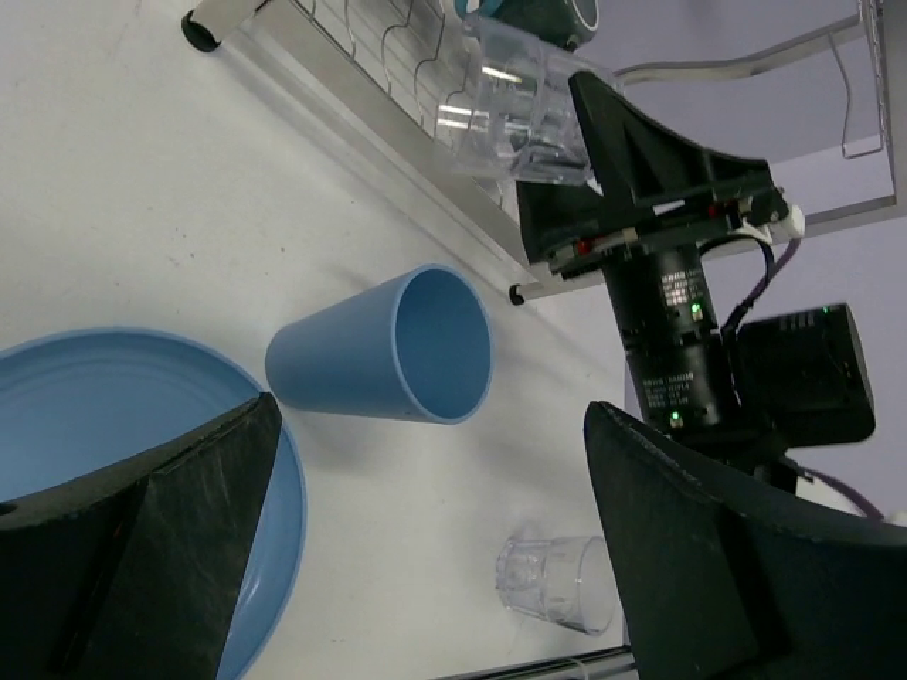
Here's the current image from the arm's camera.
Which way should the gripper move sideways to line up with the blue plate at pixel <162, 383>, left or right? left
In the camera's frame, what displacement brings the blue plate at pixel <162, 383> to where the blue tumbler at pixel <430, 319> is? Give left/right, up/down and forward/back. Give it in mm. right by 142 millimeters, up by 37 millimeters and forward by 55 millimeters
